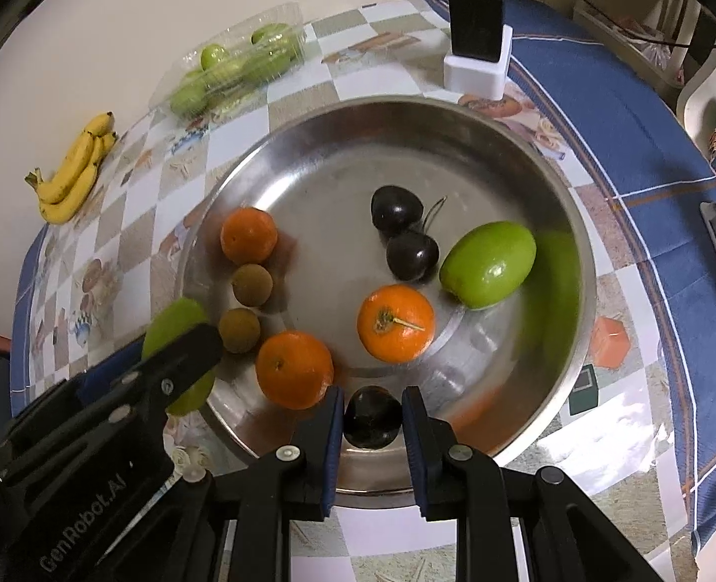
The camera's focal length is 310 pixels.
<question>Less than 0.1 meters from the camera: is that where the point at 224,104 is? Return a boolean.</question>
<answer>False</answer>
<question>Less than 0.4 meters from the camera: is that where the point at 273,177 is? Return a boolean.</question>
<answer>True</answer>
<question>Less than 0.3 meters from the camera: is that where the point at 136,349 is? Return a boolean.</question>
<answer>True</answer>
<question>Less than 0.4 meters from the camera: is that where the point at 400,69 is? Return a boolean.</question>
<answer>True</answer>
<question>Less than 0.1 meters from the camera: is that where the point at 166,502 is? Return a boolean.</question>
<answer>True</answer>
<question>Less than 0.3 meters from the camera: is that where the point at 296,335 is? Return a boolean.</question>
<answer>True</answer>
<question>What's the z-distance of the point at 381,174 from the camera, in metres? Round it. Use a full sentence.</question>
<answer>From where the picture was taken, the point at 381,174 is about 0.19 meters away.</answer>
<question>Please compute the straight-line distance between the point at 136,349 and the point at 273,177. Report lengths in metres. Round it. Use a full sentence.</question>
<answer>A straight line from the point at 136,349 to the point at 273,177 would be 0.14 meters long.</answer>
